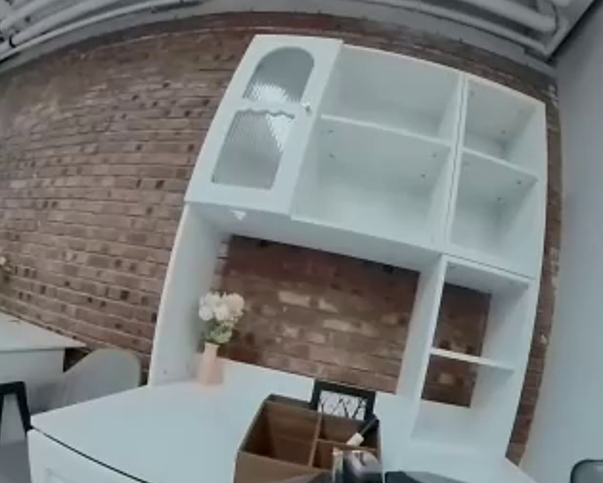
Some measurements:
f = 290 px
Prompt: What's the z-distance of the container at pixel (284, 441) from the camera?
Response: 0.389 m

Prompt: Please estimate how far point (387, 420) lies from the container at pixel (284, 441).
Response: 0.496 m

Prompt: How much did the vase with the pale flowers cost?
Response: Can't tell from a photo

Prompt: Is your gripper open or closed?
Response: Can't tell from this view

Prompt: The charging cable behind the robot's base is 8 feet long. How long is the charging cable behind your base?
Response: 8 feet

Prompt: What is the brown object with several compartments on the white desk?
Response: It is a desk organizer box.

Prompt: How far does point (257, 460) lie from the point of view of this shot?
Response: 0.295 m

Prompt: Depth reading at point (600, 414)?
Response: 0.480 m

